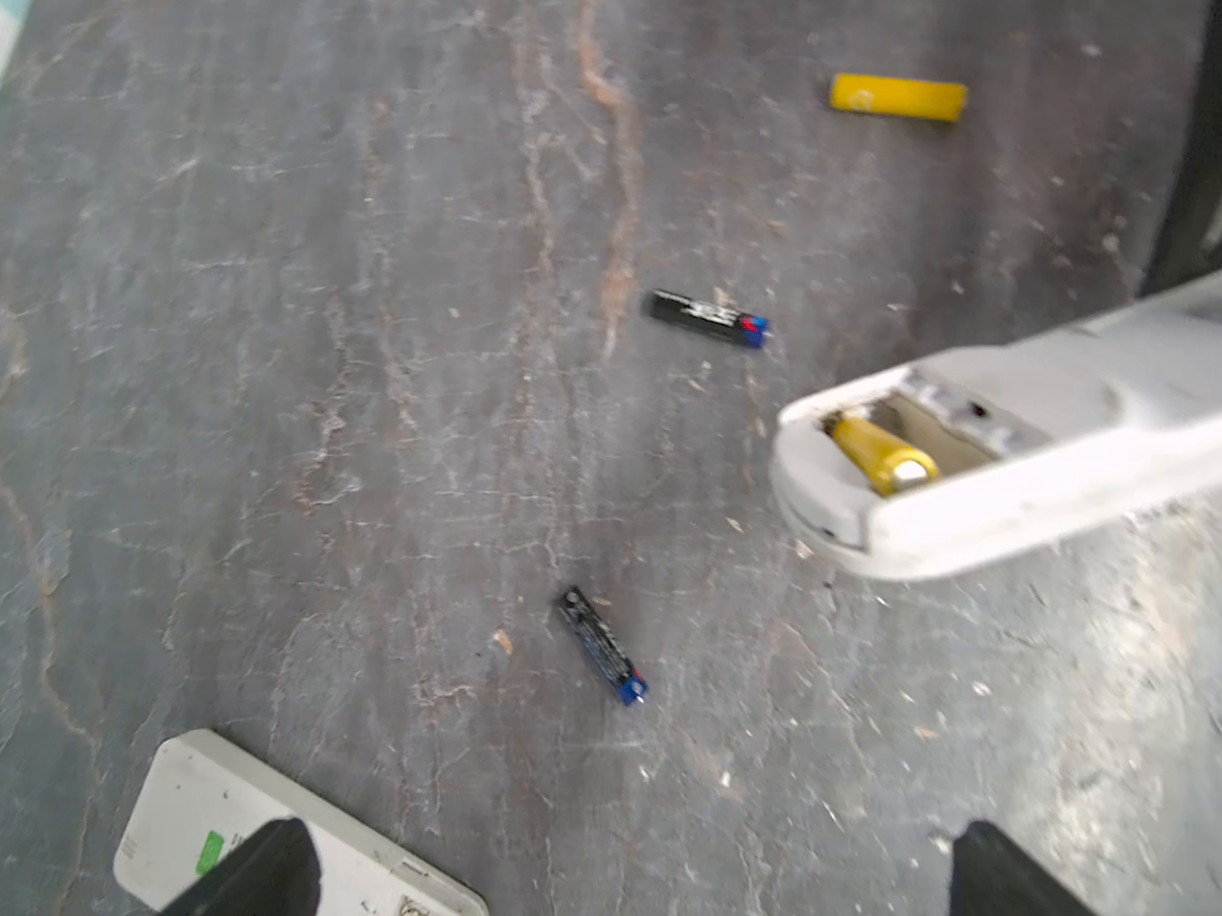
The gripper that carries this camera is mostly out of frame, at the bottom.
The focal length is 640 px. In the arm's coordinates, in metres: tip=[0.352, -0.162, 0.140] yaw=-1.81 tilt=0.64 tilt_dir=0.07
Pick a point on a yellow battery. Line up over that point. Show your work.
Yellow battery: at (859, 93)
Where the gripper would land: (702, 711)
Error right in the image ≈ 0.060 m
Error up in the image ≈ 0.198 m
Image right, in the arm's axes = (cos(yaw), sin(yaw)) = (cos(-1.81), sin(-1.81)) = (-0.237, -0.972)
Image up, in the arm's axes = (-sin(yaw), cos(yaw)) = (0.972, -0.237)
Move = error right * image right + error up * image up = 0.060 * (-0.237, -0.972) + 0.198 * (0.972, -0.237) = (0.178, -0.105) m
Goal = tip + move = (0.352, -0.162) + (0.178, -0.105) = (0.530, -0.267) m
Length of the move = sqrt(0.178^2 + (-0.105)^2) = 0.207 m
Lined up before the move (within 0.02 m)? 0.207 >= 0.02, so no
